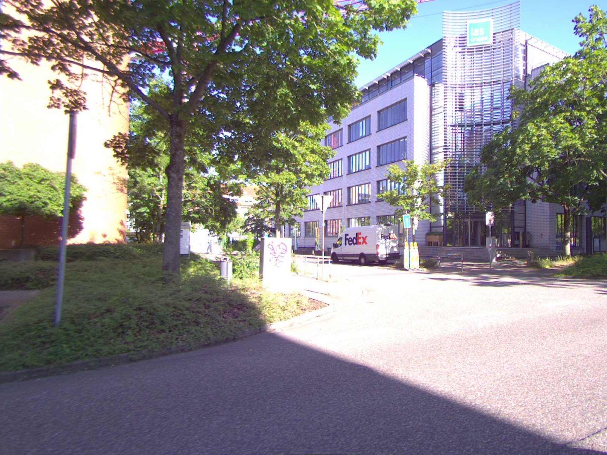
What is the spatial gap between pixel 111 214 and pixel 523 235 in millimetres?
30900

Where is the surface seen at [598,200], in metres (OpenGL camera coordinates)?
(23.47, 2.08, -28.18)

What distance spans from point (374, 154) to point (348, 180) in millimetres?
5415

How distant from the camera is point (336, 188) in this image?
4577 cm

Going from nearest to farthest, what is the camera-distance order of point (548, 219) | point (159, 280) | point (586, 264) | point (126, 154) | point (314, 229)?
point (159, 280) → point (126, 154) → point (586, 264) → point (548, 219) → point (314, 229)

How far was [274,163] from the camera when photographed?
18163 mm

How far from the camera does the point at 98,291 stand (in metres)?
5.88

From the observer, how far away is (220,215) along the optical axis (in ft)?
87.4

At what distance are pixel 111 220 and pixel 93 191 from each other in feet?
5.61

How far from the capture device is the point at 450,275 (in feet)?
49.1

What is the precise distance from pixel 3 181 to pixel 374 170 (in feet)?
99.1

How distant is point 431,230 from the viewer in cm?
3284

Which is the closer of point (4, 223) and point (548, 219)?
point (4, 223)

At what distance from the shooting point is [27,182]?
1570 centimetres

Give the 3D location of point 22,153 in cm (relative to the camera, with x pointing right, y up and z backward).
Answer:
(-1352, 343, -1909)

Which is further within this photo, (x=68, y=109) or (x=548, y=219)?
(x=548, y=219)

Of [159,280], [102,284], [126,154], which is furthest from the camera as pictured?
[126,154]

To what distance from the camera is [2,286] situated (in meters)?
9.60

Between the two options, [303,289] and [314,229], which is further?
[314,229]

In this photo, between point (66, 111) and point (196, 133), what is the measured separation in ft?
20.6

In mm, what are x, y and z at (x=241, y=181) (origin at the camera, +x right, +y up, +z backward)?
(-2844, 2085, -17689)

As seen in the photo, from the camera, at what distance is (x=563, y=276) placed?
48.5 feet

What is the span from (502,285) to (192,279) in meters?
9.56
